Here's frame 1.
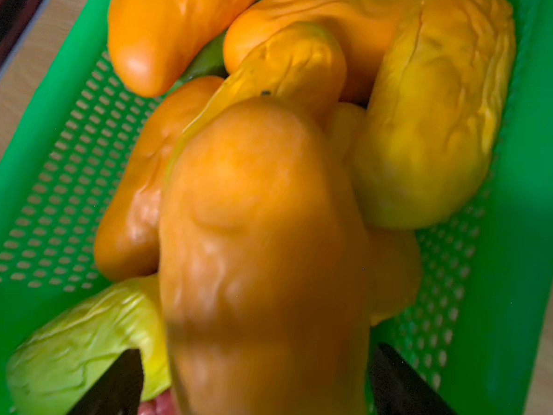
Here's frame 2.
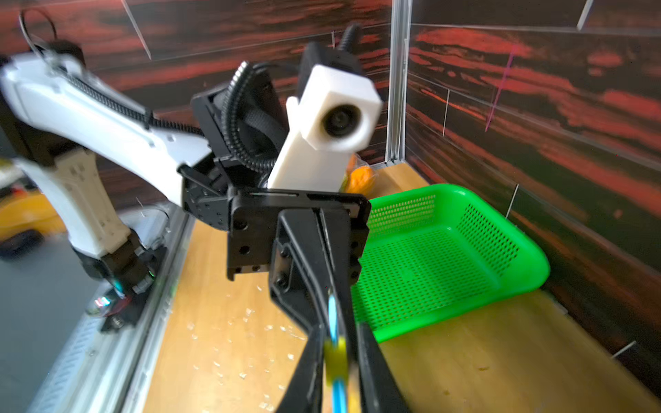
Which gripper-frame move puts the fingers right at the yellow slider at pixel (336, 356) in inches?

right by 0.0, then down by 0.2, then back by 0.2

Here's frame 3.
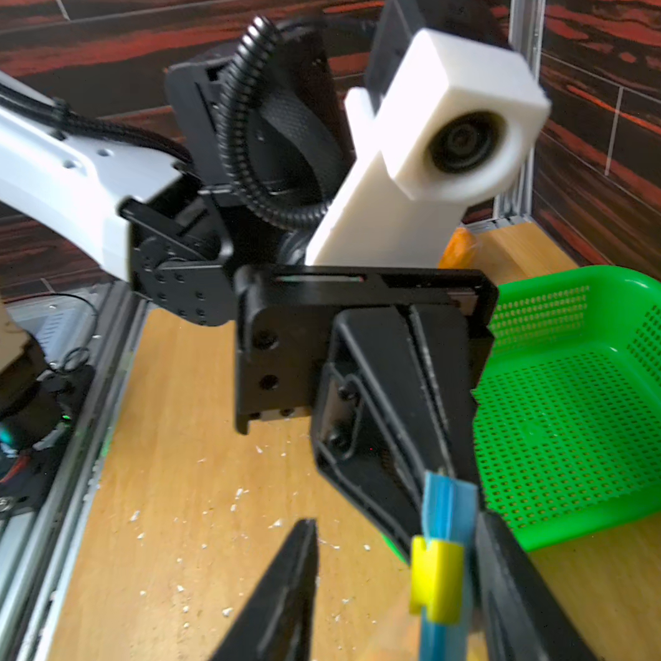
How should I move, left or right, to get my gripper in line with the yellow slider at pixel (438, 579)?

right

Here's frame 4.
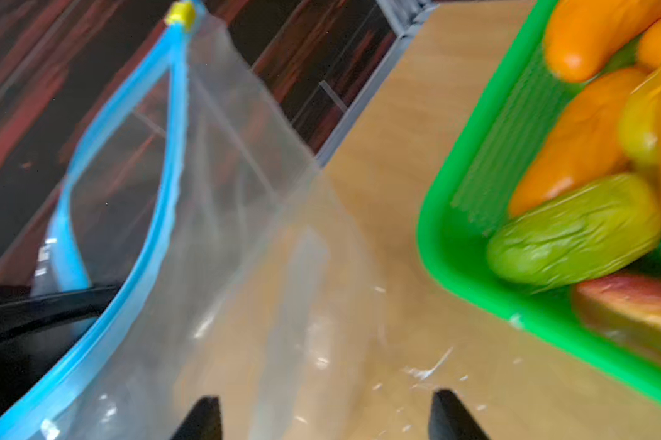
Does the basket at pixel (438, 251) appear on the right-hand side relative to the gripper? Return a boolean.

true

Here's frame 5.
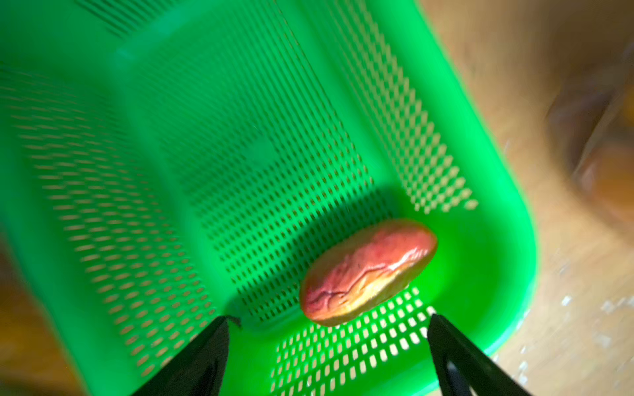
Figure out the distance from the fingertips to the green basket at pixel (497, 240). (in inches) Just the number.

4.1

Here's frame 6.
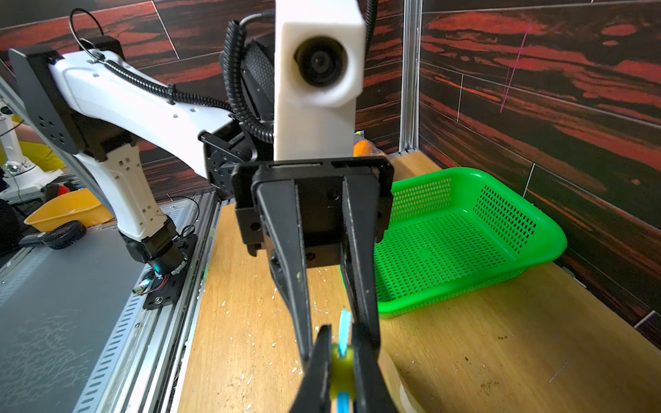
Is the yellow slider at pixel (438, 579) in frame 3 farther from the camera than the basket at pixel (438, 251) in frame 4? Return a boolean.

false

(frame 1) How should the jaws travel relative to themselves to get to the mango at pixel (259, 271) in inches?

right by 0.1, then up by 1.2, then forward by 0.1

